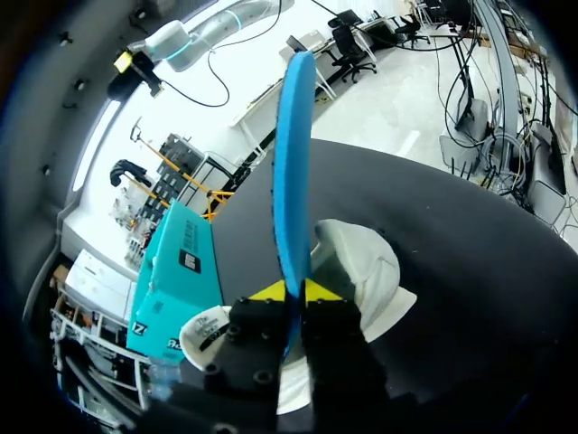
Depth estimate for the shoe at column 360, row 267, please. 0.107 metres.
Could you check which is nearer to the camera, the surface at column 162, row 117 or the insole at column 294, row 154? The insole at column 294, row 154.
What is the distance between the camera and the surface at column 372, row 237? 0.126 metres.
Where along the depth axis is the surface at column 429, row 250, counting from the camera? 0.163 metres.
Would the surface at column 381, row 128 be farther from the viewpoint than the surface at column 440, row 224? Yes.
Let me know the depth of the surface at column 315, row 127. 2.311 metres.
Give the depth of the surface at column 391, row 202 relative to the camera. 0.227 metres.
